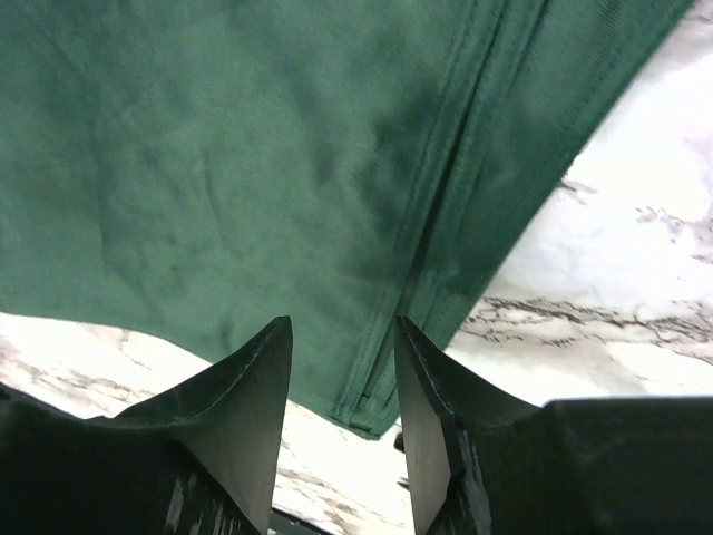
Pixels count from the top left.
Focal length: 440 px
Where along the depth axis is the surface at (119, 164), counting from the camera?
Roughly 7.0 inches.
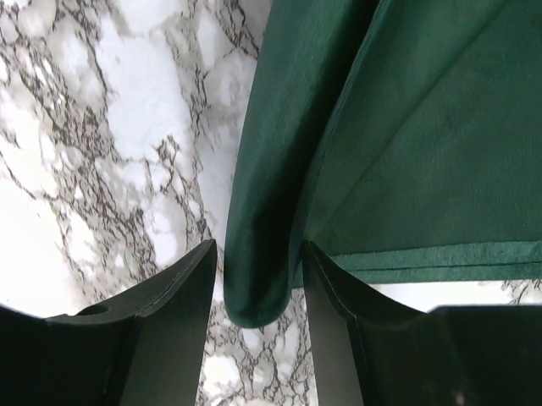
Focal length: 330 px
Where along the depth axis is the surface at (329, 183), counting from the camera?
Roughly 6.2 inches.
